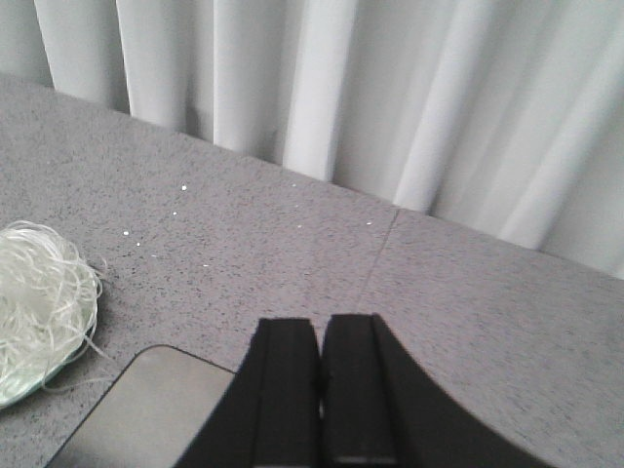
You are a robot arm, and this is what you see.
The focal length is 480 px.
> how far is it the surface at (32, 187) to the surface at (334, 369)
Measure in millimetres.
about 552 millimetres
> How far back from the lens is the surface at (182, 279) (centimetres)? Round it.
about 47 centimetres
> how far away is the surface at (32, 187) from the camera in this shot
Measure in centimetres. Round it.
about 54 centimetres
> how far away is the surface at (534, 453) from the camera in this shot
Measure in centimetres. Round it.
about 38 centimetres
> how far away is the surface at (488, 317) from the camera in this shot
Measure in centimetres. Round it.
about 48 centimetres
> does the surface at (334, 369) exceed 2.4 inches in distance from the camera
yes
